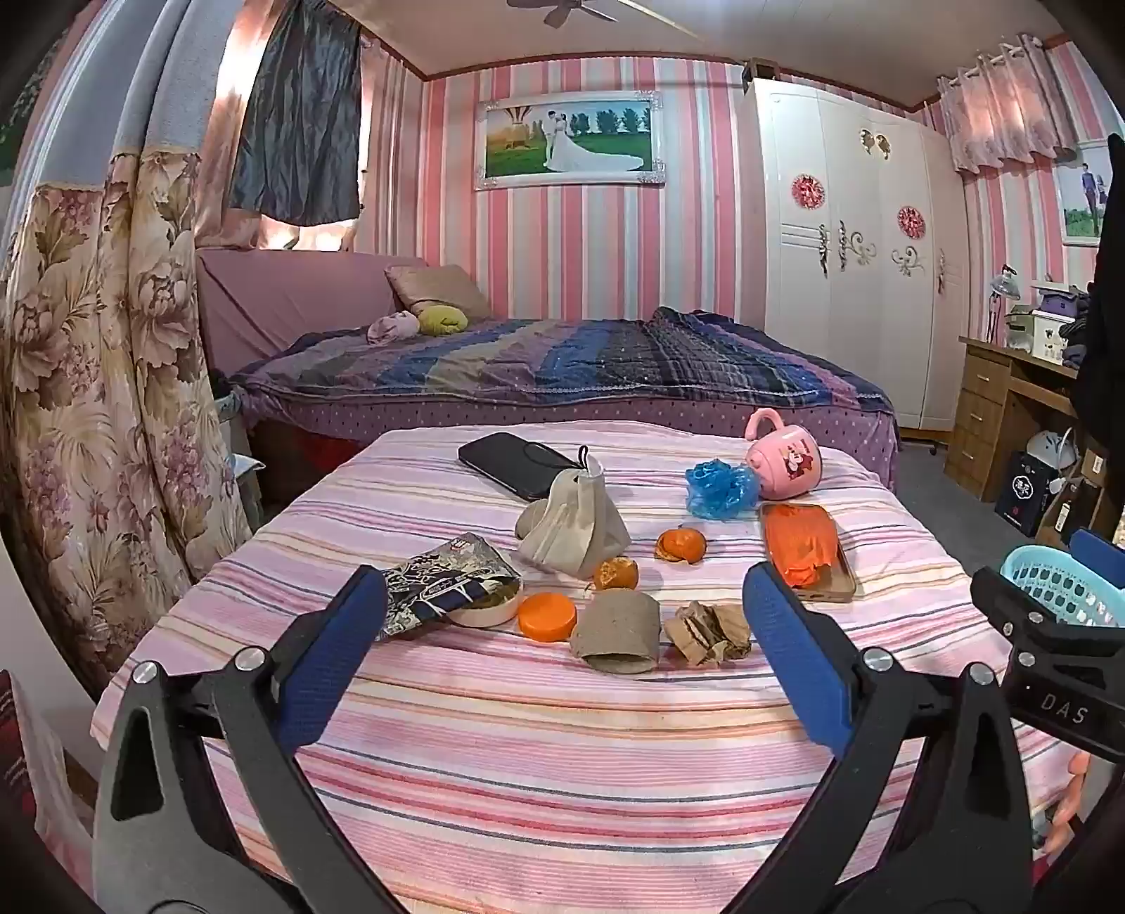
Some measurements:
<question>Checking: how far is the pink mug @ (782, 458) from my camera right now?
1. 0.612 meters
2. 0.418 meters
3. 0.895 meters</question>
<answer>2</answer>
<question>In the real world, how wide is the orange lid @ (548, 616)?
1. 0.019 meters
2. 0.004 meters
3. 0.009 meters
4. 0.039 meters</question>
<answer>4</answer>
